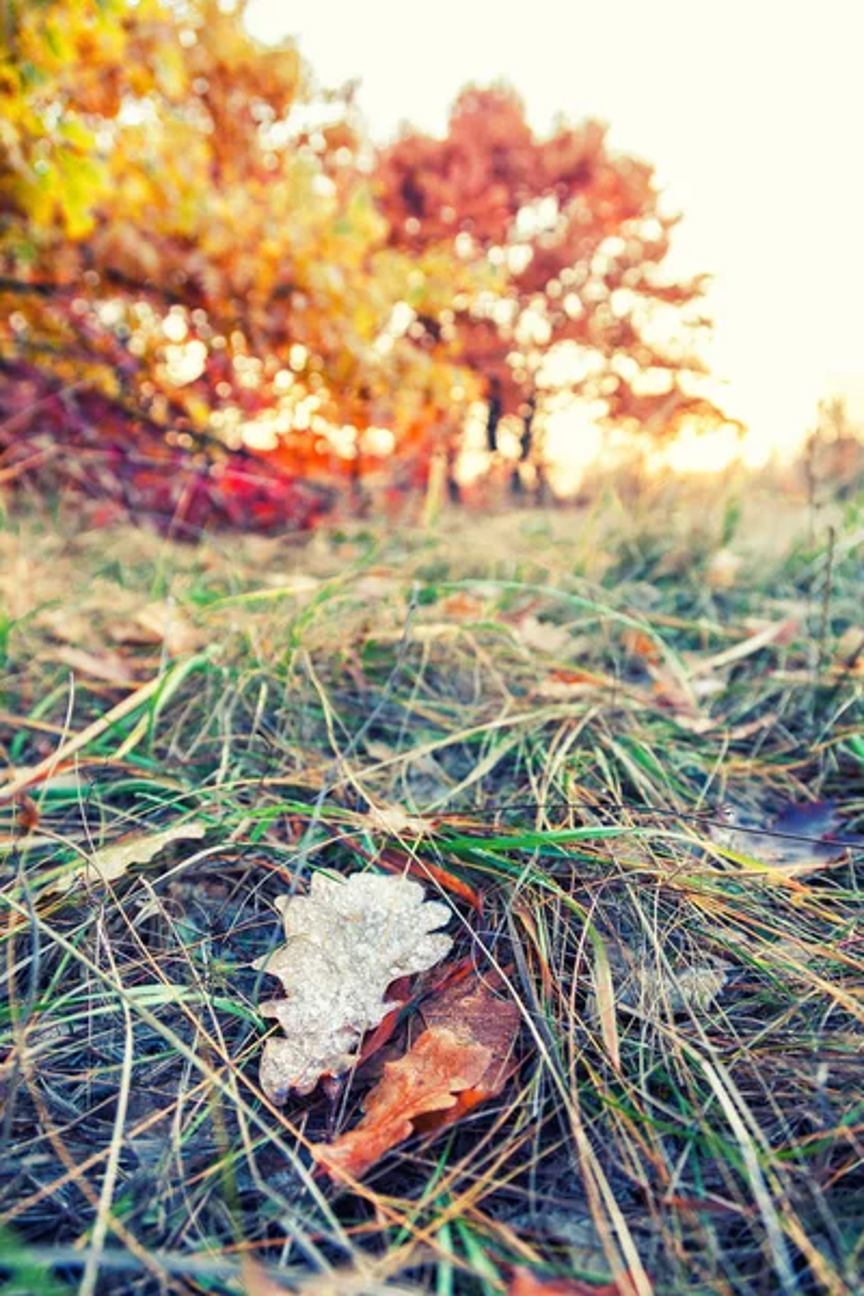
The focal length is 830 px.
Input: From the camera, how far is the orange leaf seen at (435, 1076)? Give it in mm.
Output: 284
